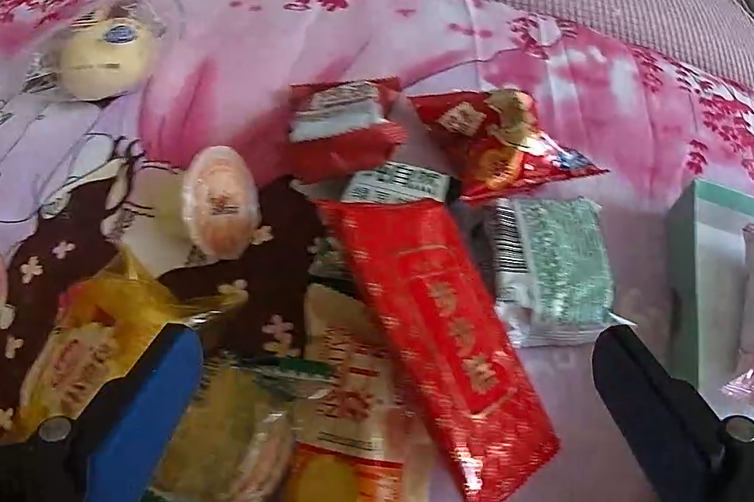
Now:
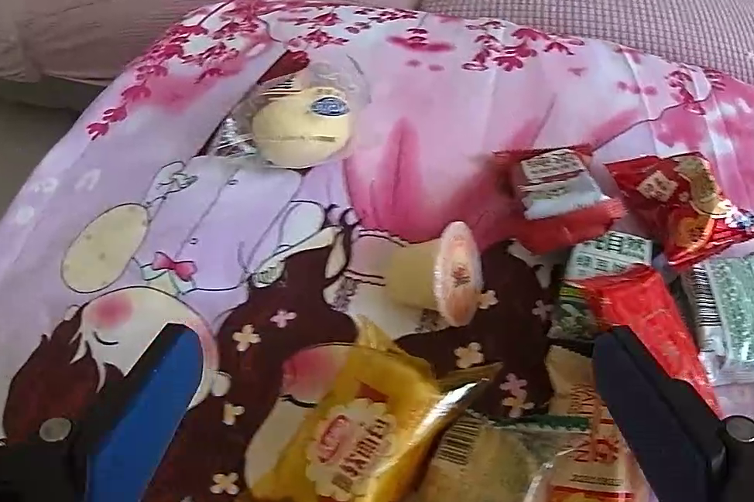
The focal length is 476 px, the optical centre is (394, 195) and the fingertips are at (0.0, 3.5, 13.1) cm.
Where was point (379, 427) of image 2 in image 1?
[103, 351]
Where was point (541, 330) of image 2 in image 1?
[306, 267]
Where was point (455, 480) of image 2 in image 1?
[193, 425]
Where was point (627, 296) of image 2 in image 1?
[385, 224]
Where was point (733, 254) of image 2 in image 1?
[553, 195]
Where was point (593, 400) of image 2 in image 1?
[345, 345]
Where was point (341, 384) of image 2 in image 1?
[81, 307]
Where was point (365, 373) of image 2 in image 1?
[103, 298]
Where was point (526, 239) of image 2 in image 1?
[297, 167]
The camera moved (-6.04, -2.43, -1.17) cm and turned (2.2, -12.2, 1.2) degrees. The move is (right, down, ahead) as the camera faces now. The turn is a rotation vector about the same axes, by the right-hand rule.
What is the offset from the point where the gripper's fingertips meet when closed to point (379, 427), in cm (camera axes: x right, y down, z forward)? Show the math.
In image 1: (103, 351)
Lens distortion: too large to triangulate
Estimated depth ≈ 15.7 cm
Right of the camera ≈ -0.5 cm
Down from the camera ≈ 8.4 cm
Offset = (right, down, depth) - fingertips = (-0.5, 8.4, 15.7) - (0.0, 3.5, 13.1) = (-0.5, 4.9, 2.6) cm
Would closing now pinch that exact spot? no
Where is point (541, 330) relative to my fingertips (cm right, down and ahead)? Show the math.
In image 1: (306, 267)
Lens distortion: too large to triangulate
Estimated depth ≈ 21.4 cm
Right of the camera ≈ 7.0 cm
Down from the camera ≈ 6.5 cm
Offset = (right, down, depth) - fingertips = (7.0, 6.5, 21.4) - (0.0, 3.5, 13.1) = (7.0, 3.0, 8.3) cm
Would closing now pinch that exact spot? no
